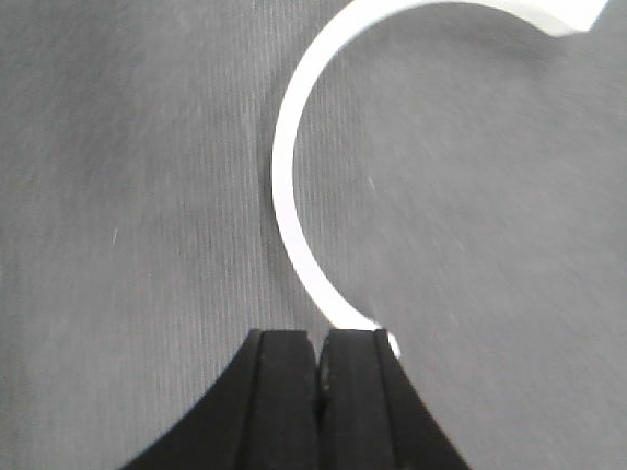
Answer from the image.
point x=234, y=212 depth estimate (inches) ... 8.8
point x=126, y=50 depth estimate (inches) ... 8.3
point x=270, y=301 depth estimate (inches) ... 9.0
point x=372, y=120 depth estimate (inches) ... 8.9
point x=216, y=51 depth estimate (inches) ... 8.4
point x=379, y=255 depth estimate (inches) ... 9.2
